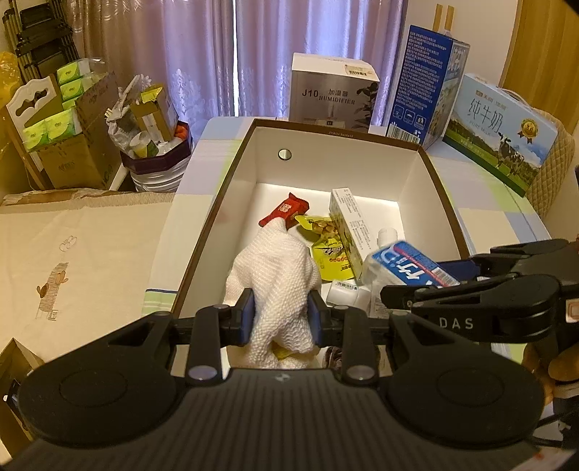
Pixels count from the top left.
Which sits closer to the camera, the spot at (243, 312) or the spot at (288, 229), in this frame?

spot at (243, 312)

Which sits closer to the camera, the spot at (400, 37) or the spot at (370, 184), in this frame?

spot at (370, 184)

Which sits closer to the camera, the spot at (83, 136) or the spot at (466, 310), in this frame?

spot at (466, 310)

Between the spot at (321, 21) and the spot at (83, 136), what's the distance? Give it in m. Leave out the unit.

1.171

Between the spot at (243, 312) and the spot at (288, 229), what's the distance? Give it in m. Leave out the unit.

0.260

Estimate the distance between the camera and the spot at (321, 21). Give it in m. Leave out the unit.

1.030

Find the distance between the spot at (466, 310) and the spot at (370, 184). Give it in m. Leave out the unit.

0.320

